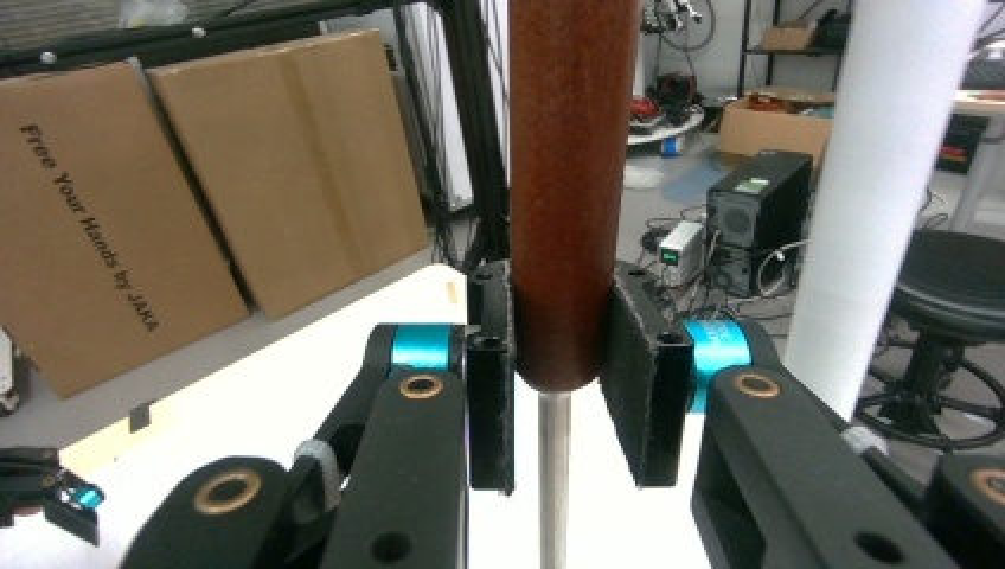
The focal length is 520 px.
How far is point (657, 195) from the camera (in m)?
2.454
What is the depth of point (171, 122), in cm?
160.0
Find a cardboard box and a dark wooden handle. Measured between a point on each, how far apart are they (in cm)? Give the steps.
Cardboard box: pixel (117, 283), depth ≈ 165.0 cm
Dark wooden handle: pixel (570, 36), depth ≈ 7.2 cm
Offset in the image plane ≈ 125.5 cm
Depth offset = 165.0 - 7.2 = 157.8 cm
Straight-line distance = √(offset in the image plane² + depth offset²) = √(125.5² + 157.8²) = 201.6 cm
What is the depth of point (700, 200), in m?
2.351
